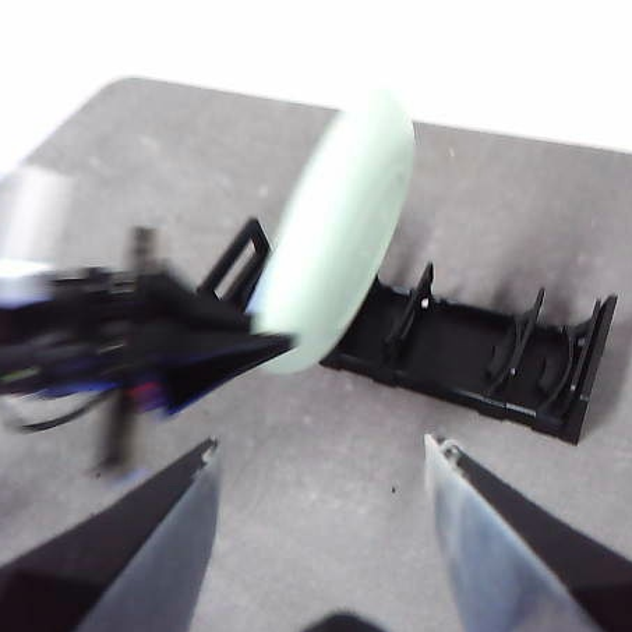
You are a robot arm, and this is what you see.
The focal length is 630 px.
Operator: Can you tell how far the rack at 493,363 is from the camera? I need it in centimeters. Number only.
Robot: 62.9
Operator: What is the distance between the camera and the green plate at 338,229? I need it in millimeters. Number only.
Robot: 399
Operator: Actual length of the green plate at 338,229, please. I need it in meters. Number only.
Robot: 0.213
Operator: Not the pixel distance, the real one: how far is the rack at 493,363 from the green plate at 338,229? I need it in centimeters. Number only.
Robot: 29.4
